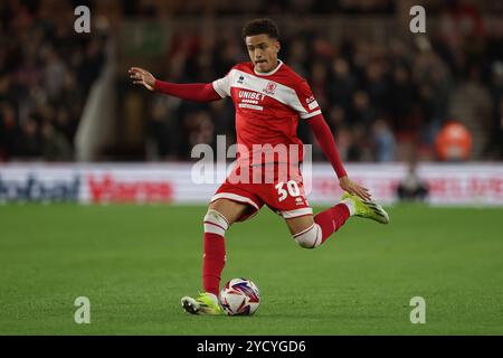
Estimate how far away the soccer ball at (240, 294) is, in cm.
927.3
